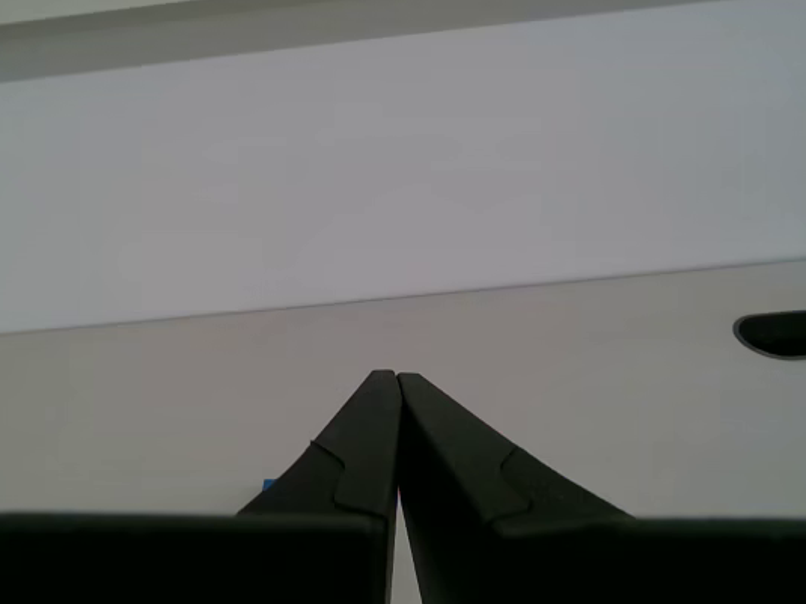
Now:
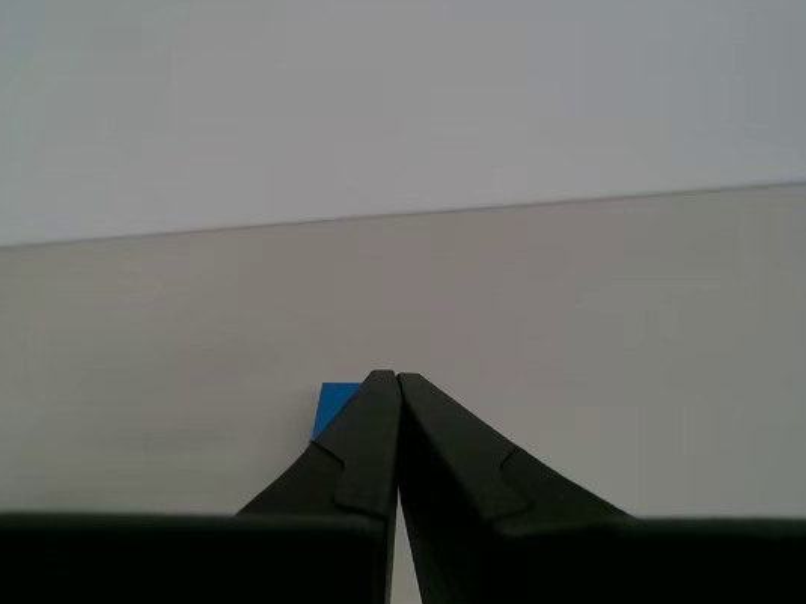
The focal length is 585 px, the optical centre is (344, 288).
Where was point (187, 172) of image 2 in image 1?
[127, 261]
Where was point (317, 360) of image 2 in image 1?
[257, 452]
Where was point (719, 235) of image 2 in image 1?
[638, 318]
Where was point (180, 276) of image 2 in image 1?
[118, 364]
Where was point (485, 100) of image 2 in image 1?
[417, 194]
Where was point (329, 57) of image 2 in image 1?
[267, 155]
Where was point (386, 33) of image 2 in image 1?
[321, 134]
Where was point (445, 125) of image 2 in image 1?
[380, 217]
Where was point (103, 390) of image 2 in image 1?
[33, 491]
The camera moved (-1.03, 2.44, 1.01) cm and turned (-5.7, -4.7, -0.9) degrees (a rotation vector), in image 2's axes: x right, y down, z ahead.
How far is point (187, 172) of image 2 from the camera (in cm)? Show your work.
In image 1: (127, 261)
Lens distortion: small
Without the rotation = (127, 261) rotated by (5.7, 4.7, 0.9) degrees = (179, 201)
Shift in y = 201 - 172 = 29 px
Pixels from centre = 201 - 288 = -87 px
Depth = (focal length * move down - pixels from centre * move ahead) / shift = (585 * 2.44 - (-87) * 1.01) / 29 = (1427.4 - (-87.87)) / 29 = 1515.27 / 29 = 52.3 cm
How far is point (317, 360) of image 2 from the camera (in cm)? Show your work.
In image 1: (257, 452)
Lens distortion: small
Without the rotation = (257, 452) rotated by (5.7, 4.7, 0.9) degrees = (305, 389)
Shift in y = 389 - 360 = 29 px
Pixels from centre = 389 - 288 = 101 px
Depth = (focal length * move down - pixels from centre * move ahead) / shift = (585 * 2.44 - 101 * 1.01) / 29 = (1427.4 - 102.01) / 29 = 1325.39 / 29 = 45.7 cm
